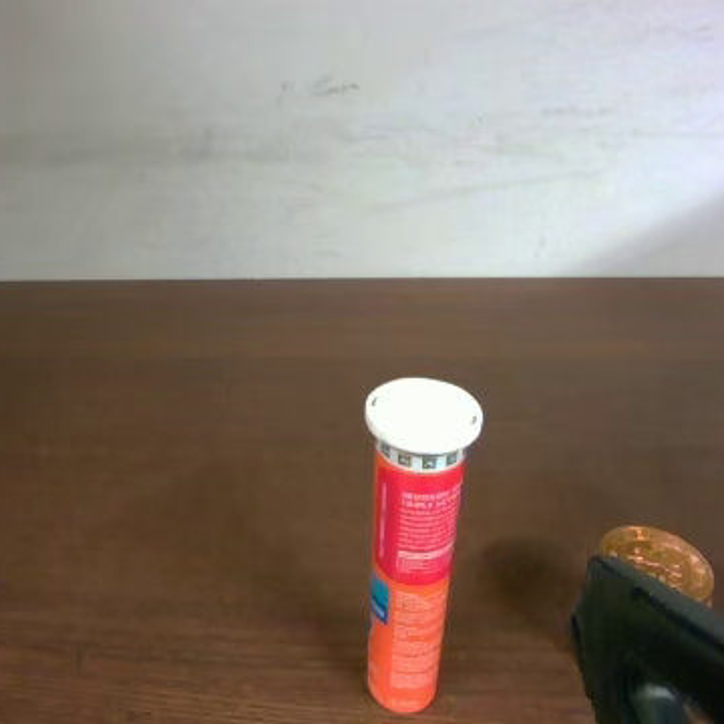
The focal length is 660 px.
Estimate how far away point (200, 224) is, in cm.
61.9
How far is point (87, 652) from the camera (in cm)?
28.7
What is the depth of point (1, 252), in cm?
66.3
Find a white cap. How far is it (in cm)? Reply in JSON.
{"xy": [421, 413], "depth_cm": 18.8}
